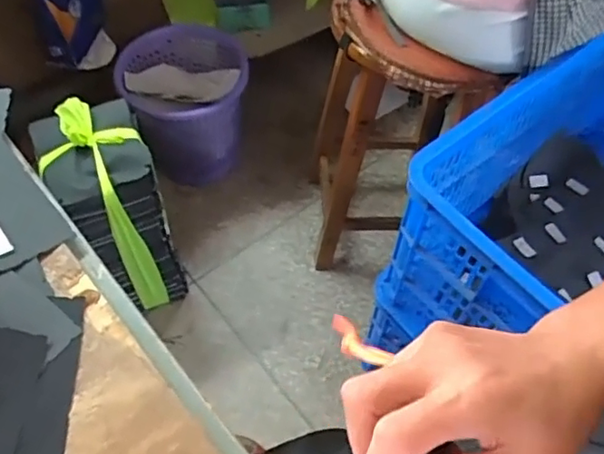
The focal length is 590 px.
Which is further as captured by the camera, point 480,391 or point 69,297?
point 69,297

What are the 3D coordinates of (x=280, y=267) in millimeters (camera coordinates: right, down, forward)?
(-49, 93, 1351)

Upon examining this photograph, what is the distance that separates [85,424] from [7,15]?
1405 mm

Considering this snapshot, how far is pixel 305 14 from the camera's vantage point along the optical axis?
1568 mm

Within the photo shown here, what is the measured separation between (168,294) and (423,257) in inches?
26.30

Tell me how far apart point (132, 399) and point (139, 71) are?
1220mm

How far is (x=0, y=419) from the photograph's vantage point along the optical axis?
0.367 meters

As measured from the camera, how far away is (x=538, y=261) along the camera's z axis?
3.175ft

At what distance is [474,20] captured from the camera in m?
0.744

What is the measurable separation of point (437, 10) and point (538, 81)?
0.164m

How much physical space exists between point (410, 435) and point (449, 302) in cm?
58.4

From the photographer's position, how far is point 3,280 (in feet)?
1.374

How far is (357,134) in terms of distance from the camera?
39.64 inches

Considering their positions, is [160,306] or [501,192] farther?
[160,306]

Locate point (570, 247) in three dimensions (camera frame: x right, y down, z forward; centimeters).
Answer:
(45.1, 3.4, 98.3)

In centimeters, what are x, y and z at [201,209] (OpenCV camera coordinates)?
(-24.5, -4.3, 143.0)

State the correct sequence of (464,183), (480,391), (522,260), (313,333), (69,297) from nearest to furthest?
(480,391) → (69,297) → (464,183) → (522,260) → (313,333)

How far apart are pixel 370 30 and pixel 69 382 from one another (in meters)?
0.684

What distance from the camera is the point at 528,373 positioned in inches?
9.57

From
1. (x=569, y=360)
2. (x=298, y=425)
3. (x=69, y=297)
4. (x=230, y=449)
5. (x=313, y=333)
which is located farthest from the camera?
(x=313, y=333)

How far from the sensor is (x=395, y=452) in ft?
0.737

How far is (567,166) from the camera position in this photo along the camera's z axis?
3.537ft

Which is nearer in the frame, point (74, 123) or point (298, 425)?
point (74, 123)
